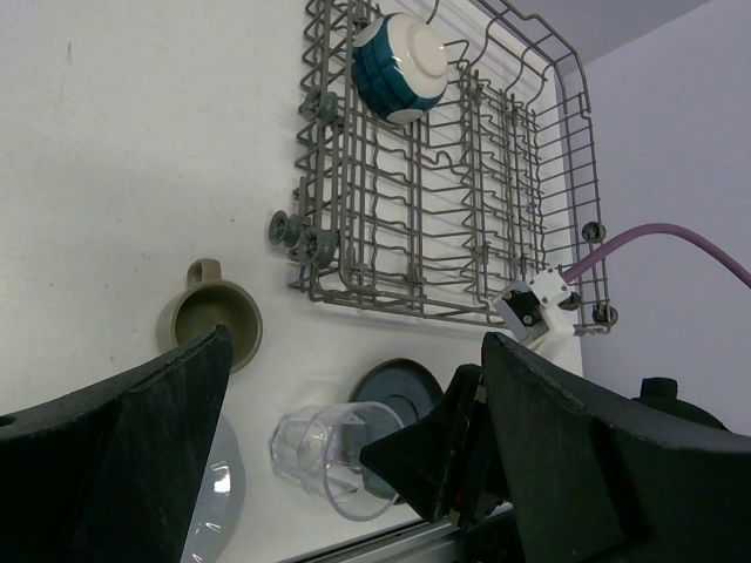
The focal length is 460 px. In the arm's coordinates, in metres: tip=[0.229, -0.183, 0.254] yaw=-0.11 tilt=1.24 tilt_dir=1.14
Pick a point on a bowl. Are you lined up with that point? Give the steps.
Bowl: at (400, 63)
Spot straight below the gripper: (137, 364)
Offset right in the picture ≈ 0.189 m
Offset up in the picture ≈ 0.307 m
Picture right, in the arm's axes = (cos(yaw), sin(yaw)) = (cos(-0.11), sin(-0.11)) = (0.994, -0.110)
Picture up, in the arm's axes = (-sin(yaw), cos(yaw)) = (0.110, 0.994)
Move = offset right × picture right + offset up × picture up = 0.189 × (0.994, -0.110) + 0.307 × (0.110, 0.994) = (0.222, 0.284) m
Goal = tip + move = (0.229, -0.183) + (0.222, 0.284) = (0.451, 0.101) m
Length of the move = √(0.222² + 0.284²) = 0.360 m
Lined up (within 0.02 m)? 0.360 ≥ 0.02, so no
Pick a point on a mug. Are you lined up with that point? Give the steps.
Mug: at (212, 302)
Spot straight below the gripper: (137, 364)
Offset right in the picture ≈ 0.042 m
Offset up in the picture ≈ 0.048 m
Picture right, in the arm's axes = (cos(yaw), sin(yaw)) = (cos(-0.11), sin(-0.11)) = (0.994, -0.110)
Picture up, in the arm's axes = (-sin(yaw), cos(yaw)) = (0.110, 0.994)
Move = offset right × picture right + offset up × picture up = 0.042 × (0.994, -0.110) + 0.048 × (0.110, 0.994) = (0.047, 0.043) m
Goal = tip + move = (0.229, -0.183) + (0.047, 0.043) = (0.276, -0.140) m
Length of the move = √(0.047² + 0.043²) = 0.064 m
Lined up (within 0.02 m)? 0.064 ≥ 0.02, so no
